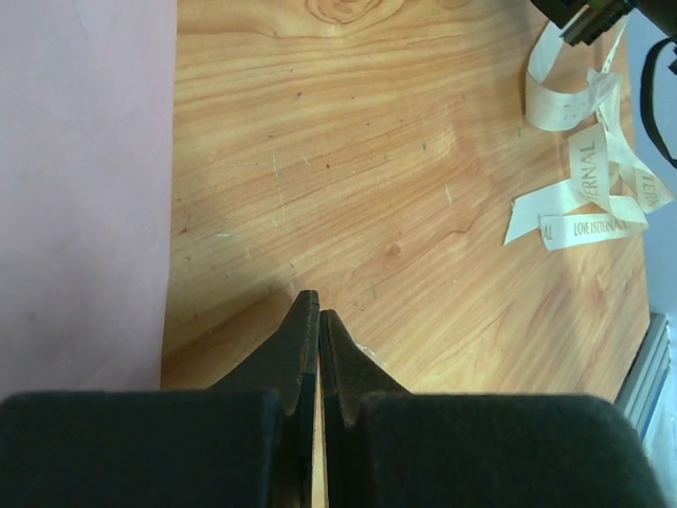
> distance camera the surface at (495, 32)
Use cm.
26 centimeters
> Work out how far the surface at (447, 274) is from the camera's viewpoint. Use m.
0.22 meters
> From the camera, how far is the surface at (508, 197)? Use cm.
27 centimeters
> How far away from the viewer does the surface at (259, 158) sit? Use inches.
6 inches
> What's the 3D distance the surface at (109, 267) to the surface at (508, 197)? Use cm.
23 centimeters
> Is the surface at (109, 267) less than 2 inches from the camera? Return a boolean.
false
